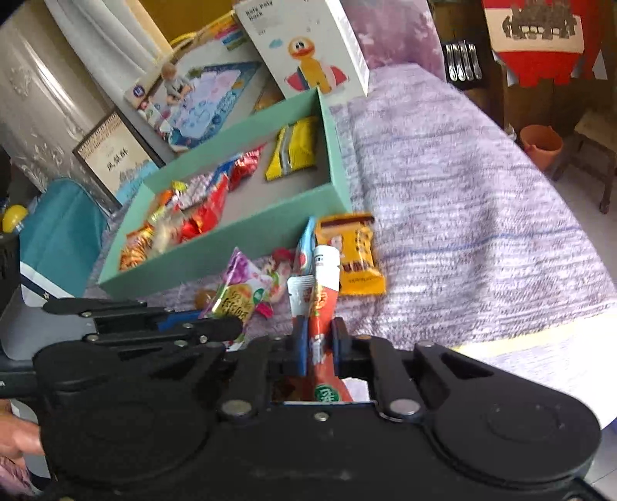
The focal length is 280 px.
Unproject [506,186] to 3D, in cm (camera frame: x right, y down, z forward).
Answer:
(17.9, -6.4, 22.8)

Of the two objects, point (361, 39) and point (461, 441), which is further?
point (361, 39)

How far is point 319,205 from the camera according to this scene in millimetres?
246

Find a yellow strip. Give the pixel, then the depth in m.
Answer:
[540, 339], 0.151 m

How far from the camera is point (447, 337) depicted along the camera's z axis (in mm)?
180

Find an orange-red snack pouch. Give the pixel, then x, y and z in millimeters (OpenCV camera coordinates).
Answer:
(322,300), at (1, 23, 141)

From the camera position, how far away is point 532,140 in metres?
0.748

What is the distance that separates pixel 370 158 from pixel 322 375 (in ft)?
0.835

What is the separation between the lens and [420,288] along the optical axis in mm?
209

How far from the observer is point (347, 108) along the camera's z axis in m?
0.414

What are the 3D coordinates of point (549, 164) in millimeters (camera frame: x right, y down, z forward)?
(775, -300, 698)

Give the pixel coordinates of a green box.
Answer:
[228,248]

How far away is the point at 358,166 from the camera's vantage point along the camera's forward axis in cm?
31.4

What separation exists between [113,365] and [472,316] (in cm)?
21.9

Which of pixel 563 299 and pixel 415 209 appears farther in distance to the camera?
pixel 415 209

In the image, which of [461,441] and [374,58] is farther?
[374,58]

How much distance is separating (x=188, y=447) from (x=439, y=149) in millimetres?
332

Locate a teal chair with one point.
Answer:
(58, 231)

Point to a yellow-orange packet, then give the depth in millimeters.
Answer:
[354,254], 221 millimeters

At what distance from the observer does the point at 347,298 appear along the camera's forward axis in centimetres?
23.2

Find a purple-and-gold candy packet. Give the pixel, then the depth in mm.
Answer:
(239, 296), 213 mm

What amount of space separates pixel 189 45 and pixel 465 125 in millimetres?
492

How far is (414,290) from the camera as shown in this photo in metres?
0.209
